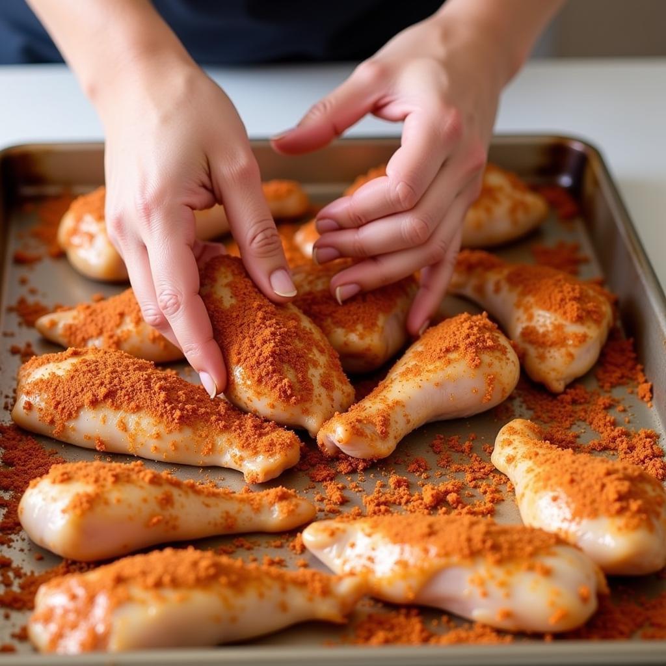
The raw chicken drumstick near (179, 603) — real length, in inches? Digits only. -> 4.9
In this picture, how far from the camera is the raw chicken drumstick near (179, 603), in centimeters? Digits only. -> 50.7
